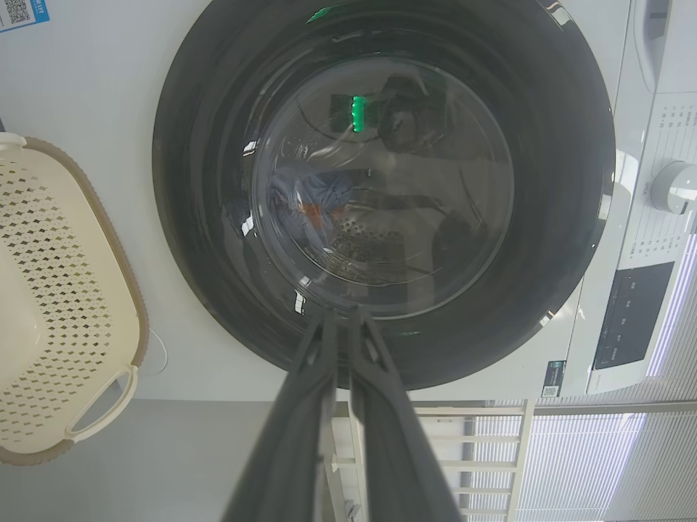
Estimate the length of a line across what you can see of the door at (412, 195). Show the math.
Real span ≈ 46.9 cm
Edges: (155, 195), (601, 195)
Span in pixels = 601 − 155 = 446 px
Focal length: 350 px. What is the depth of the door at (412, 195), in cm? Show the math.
Distance from the camera = focal length × real span ÷ span in pixels = 350 × 46.9 ÷ 446 = 36.8 cm
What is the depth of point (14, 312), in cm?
43.7
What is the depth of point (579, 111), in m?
0.320
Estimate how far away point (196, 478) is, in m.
0.818
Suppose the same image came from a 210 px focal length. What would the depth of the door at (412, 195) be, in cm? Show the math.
Distance from the camera = focal length × real span ÷ span in pixels = 210 × 46.9 ÷ 446 = 22.1 cm
